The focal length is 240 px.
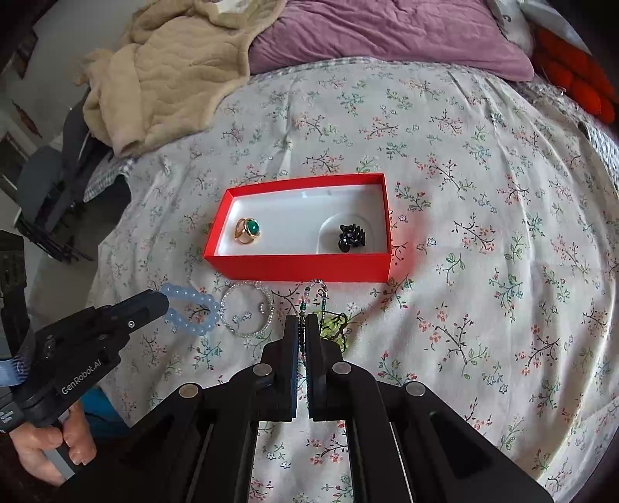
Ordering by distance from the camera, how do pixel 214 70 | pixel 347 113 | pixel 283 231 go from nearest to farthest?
pixel 283 231, pixel 347 113, pixel 214 70

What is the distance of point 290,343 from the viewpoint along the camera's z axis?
9.5cm

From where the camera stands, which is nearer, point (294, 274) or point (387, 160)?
point (294, 274)

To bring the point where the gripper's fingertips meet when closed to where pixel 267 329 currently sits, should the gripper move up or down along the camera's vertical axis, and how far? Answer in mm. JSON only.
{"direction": "down", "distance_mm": 34}

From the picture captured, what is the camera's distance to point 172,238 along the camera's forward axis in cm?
34.5

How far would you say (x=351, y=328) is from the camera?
217 mm

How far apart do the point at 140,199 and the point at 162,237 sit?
9.45 inches

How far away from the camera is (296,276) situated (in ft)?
0.79

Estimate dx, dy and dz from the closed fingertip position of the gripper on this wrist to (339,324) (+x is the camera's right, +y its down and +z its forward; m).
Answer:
(0.033, 0.024, 0.092)

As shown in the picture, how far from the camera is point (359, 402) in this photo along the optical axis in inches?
2.46

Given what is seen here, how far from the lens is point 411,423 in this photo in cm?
5.3

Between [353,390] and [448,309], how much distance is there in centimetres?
17.1

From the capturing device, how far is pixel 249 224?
0.24 metres

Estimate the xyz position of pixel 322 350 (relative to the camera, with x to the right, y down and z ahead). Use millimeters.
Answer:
(8, 36, 91)

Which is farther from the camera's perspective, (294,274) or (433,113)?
(433,113)

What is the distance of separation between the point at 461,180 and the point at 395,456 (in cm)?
30.9

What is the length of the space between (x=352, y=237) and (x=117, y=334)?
196 millimetres

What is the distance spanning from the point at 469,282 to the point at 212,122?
0.55m

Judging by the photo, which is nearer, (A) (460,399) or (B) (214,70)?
(A) (460,399)

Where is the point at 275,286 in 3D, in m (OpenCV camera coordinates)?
(-0.030, 0.027, 0.255)

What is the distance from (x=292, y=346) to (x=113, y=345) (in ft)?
0.37

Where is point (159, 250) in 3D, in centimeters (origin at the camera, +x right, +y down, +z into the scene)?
(-24.0, -1.9, 34.7)

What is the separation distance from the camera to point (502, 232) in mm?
199

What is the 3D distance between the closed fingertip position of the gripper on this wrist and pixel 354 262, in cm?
8.7

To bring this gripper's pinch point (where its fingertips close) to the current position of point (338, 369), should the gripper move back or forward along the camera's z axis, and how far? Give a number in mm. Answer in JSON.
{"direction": "back", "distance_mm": 51}

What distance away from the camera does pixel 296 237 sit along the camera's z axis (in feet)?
0.78

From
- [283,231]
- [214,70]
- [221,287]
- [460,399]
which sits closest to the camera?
[460,399]
